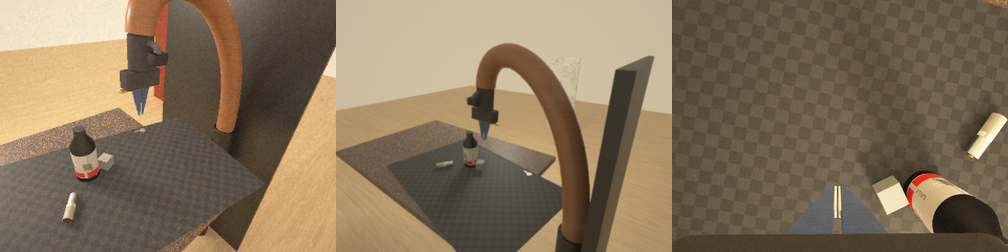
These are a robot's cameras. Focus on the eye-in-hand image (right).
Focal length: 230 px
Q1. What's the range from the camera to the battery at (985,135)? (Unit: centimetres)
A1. Approx. 32.2 cm.

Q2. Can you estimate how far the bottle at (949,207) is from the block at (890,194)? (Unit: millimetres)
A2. Approx. 86 mm.

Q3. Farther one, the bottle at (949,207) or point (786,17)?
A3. Point (786,17).

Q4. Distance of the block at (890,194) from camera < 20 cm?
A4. No.

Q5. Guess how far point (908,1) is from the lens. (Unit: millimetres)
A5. Approx. 321 mm.

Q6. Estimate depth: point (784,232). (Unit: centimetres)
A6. Approx. 33.5 cm.

